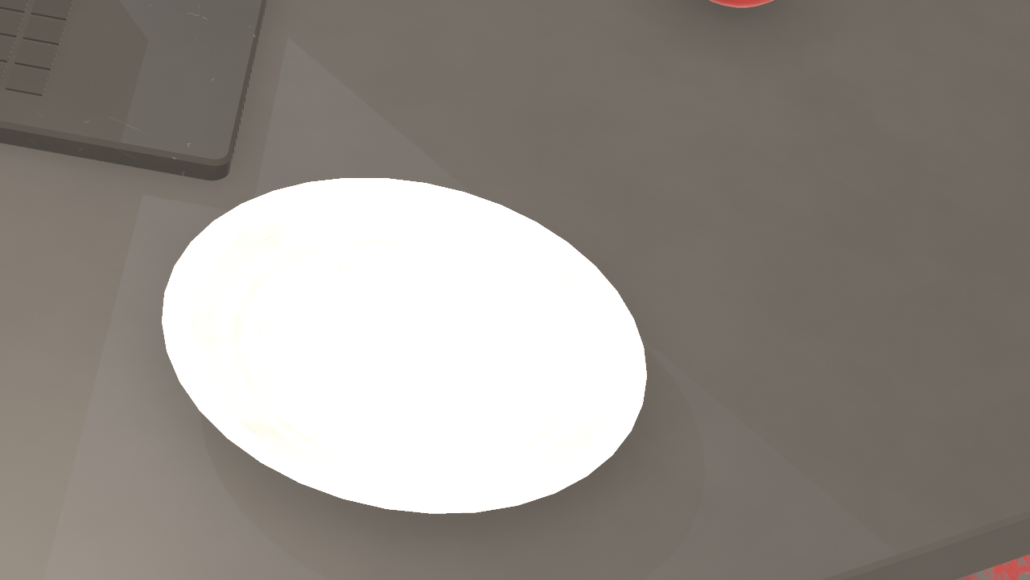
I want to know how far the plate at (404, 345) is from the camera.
Estimated at 110.1 cm.
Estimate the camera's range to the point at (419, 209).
Close to 115.2 cm.
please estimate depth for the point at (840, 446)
It's 111.1 cm away.
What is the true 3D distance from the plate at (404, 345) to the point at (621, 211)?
It comes to 14.7 cm.
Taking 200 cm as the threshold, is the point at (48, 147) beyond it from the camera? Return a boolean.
False
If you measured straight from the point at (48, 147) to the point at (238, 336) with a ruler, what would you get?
It's about 14.0 cm.
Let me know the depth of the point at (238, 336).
It's about 108.1 cm away.
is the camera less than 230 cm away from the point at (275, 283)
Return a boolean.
True
